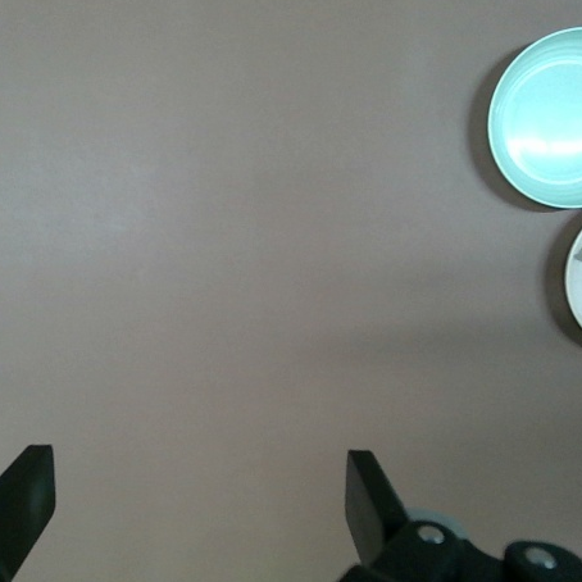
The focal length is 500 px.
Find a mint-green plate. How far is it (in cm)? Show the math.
Pixel: (563, 121)
Edges: (563, 31), (563, 207)
Span in the image = 207 - 31 = 176 px
Physical span ≈ 19.5 cm
Distance from the camera = focal length * physical span / span in the image = 500 * 19.5 / 176 = 55.4 cm
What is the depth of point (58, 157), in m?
0.607
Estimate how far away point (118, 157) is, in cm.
60.5
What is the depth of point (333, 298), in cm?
61.5
